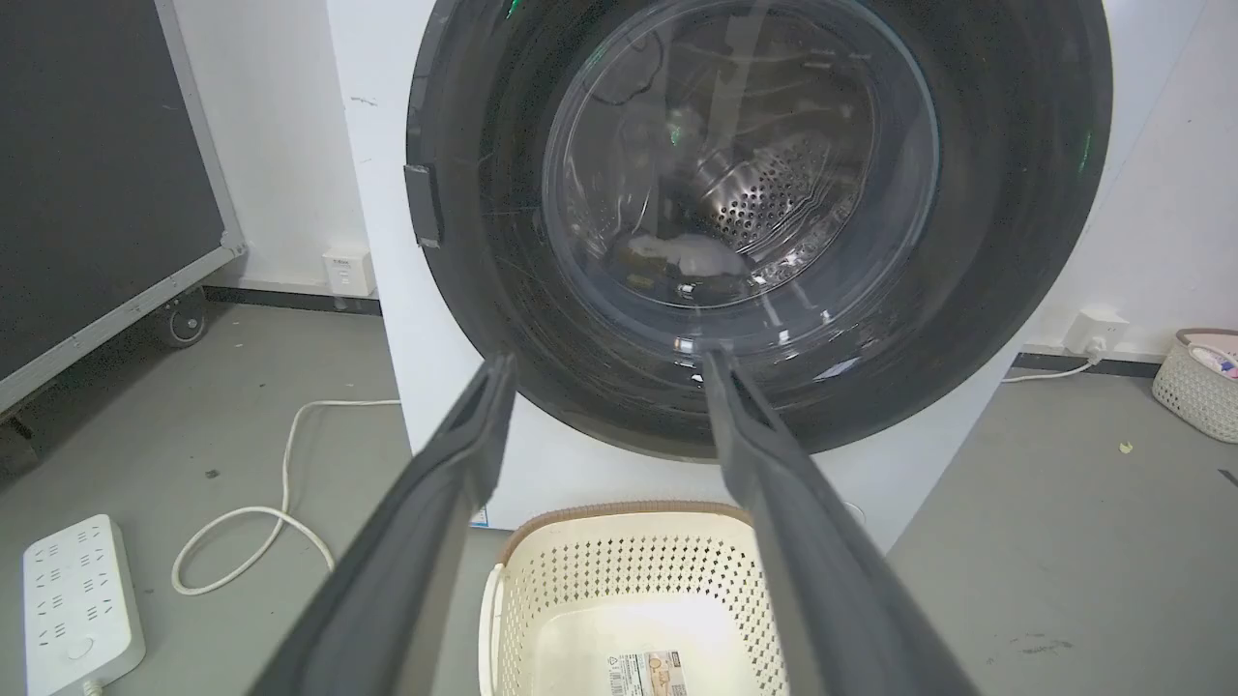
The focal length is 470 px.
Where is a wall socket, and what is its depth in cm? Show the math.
Position in the image: (348, 271)
Edge pixels: (344, 246), (354, 297)
Size in the image = sqrt((354 - 344)**2 + (297 - 246)**2) = 52 px
Actual size ~ 11.6 cm
Distance from the camera = focal length * actual size / size in the image = 470 * 11.6 / 52 = 104.8 cm
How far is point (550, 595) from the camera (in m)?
0.547
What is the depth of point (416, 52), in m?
0.330
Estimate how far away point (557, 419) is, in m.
0.463
